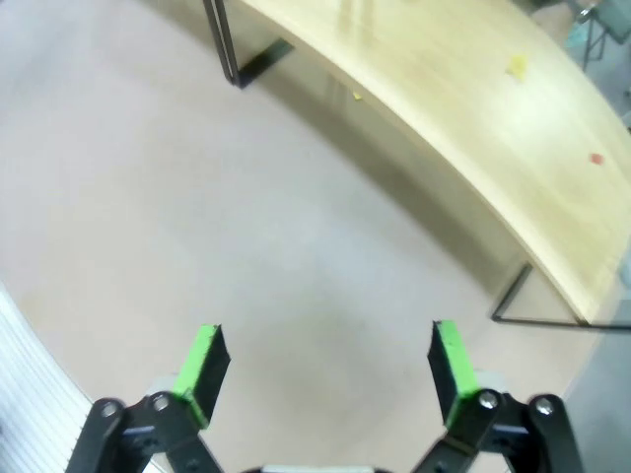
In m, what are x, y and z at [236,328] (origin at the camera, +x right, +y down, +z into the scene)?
(-0.082, 0.088, 0.356)

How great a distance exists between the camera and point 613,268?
21.9 cm

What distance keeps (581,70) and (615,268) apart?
7.20 inches

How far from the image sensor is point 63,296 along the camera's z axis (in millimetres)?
347

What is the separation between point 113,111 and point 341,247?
0.324 metres

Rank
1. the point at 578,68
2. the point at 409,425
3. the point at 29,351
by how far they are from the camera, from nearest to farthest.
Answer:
the point at 578,68 → the point at 409,425 → the point at 29,351

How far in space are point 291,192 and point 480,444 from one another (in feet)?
1.067

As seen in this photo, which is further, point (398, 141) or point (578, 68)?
point (398, 141)

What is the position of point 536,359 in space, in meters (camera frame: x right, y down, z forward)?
(0.277, 0.144, 0.368)

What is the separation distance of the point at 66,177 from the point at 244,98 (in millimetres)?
243

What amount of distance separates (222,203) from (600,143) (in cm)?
37.7

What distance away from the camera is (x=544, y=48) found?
23.5cm

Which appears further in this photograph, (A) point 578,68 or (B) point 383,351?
(B) point 383,351

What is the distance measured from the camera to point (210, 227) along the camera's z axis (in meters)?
0.365

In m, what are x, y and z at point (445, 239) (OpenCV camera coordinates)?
(0.144, -0.004, 0.377)

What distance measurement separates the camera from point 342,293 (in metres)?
0.366

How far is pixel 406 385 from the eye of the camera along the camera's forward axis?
1.177ft

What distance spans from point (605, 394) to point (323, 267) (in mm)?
812

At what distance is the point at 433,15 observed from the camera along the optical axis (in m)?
0.230

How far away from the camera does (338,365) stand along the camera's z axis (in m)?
0.358

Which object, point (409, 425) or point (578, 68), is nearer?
point (578, 68)

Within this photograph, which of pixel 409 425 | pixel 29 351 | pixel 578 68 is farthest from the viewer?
pixel 29 351

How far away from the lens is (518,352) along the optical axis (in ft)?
1.208
